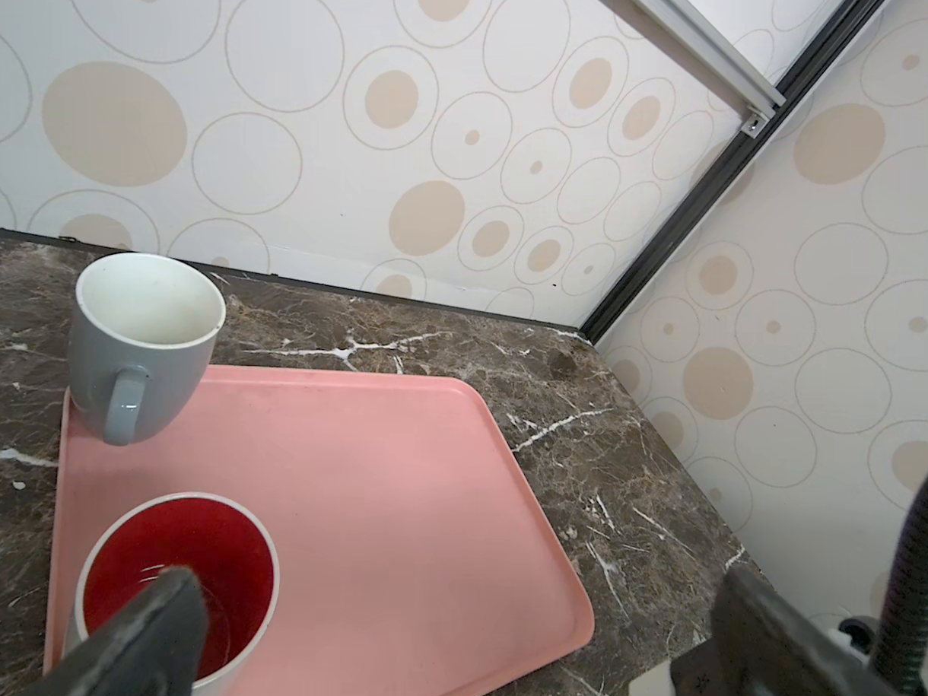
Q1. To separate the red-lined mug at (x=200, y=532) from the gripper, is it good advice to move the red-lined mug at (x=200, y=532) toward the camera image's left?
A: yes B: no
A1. A: yes

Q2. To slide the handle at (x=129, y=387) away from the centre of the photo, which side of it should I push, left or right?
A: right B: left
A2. A: right

